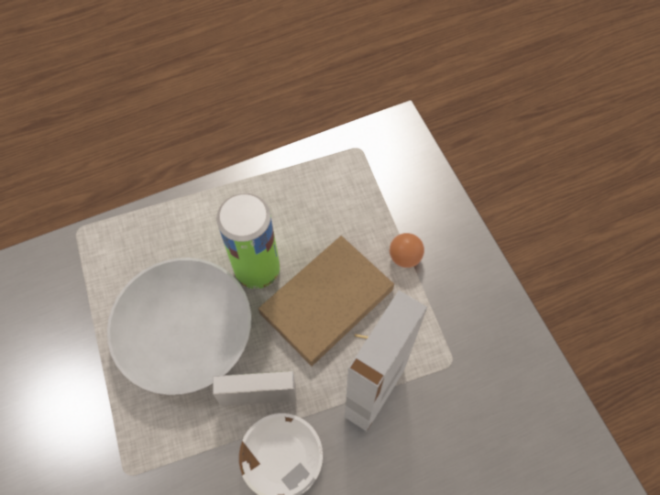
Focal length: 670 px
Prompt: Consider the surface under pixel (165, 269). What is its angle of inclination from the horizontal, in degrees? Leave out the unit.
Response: 56

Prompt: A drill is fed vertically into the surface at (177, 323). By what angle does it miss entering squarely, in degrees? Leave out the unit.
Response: 0

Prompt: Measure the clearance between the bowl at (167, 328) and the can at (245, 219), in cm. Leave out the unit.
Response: 0.5

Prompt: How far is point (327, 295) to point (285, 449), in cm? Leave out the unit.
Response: 16.8

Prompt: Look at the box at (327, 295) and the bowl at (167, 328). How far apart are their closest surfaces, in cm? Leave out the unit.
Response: 1.4

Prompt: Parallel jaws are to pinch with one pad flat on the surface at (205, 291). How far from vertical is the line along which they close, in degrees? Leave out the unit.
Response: 33

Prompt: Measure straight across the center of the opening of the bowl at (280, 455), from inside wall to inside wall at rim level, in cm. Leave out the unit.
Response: 7.7

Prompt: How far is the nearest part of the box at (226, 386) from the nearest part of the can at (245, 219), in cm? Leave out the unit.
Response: 11.0

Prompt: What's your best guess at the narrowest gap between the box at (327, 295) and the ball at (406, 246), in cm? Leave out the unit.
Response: 2.0

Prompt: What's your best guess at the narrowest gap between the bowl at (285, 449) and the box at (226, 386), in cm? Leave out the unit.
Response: 1.6

